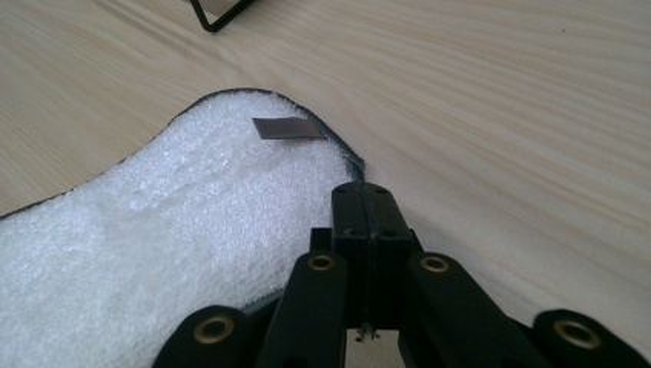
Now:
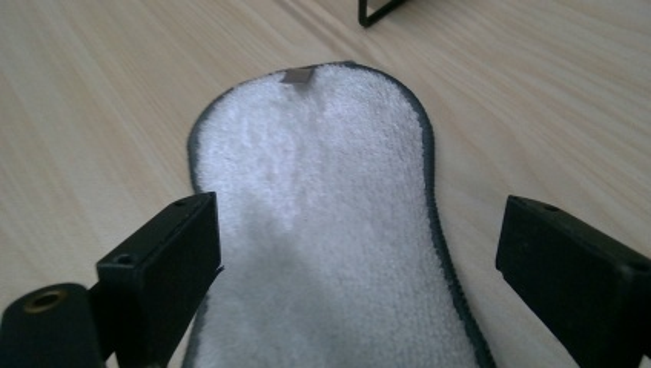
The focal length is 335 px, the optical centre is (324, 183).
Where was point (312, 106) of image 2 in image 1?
moved
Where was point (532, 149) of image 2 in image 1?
[357, 103]
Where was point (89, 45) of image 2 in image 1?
out of view
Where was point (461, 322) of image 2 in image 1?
hidden
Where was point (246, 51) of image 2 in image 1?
[107, 71]
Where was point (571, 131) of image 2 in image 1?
[389, 82]
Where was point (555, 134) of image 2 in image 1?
[375, 87]
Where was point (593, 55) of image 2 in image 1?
[403, 22]
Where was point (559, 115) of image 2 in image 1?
[378, 72]
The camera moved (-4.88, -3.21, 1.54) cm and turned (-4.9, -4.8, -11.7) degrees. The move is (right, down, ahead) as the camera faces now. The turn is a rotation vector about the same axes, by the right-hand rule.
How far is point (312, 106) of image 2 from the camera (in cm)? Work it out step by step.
Match in image 1: it moved, so can't triangulate
Estimated depth: about 15.1 cm
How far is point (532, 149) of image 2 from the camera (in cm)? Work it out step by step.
Match in image 1: (357, 103)
Lens distortion: small
Without the rotation = (357, 103) rotated by (4.9, 4.8, 11.7) degrees = (406, 83)
Parallax in x = 406 - 532 = -126 px
Pixels from centre = 406 - 324 = 82 px
Depth = (focal length * move right - pixels from centre * move ahead) / parallax = (335 * (-4.88) - 82 * 1.54) / (-126) = (-1634.8 - 126.28) / (-126) = -1761.08 / (-126) = 14.0 cm
